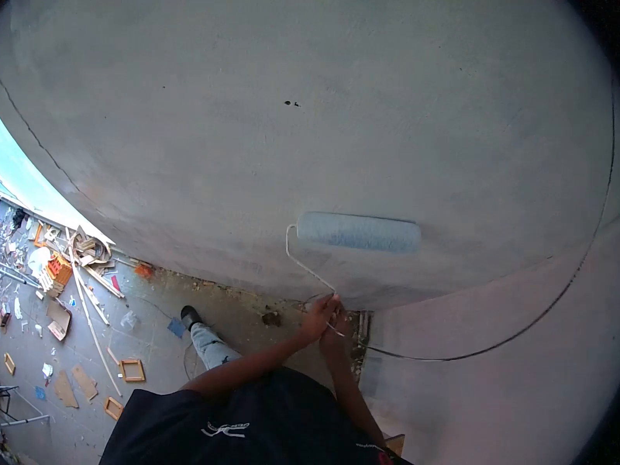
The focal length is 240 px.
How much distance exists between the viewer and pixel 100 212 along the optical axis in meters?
0.635

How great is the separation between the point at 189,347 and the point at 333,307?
113.2cm

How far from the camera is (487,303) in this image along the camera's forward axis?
58.5cm

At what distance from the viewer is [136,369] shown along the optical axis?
0.960 m

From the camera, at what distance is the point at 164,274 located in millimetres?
1277

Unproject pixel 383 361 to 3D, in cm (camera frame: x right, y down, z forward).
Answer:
(45.5, 76.0, 121.9)

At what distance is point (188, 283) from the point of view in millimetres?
1326

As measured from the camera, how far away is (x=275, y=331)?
1.323 metres

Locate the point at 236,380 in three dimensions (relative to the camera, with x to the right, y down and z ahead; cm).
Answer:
(-14.9, 31.5, 41.4)

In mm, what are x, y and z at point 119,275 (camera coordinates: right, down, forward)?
(-1227, 285, 1159)

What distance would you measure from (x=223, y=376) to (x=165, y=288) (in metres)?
1.121

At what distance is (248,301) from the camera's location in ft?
4.493

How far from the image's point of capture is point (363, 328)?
150.8cm

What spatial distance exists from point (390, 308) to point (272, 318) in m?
0.699

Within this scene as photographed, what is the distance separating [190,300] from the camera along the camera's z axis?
1.269m
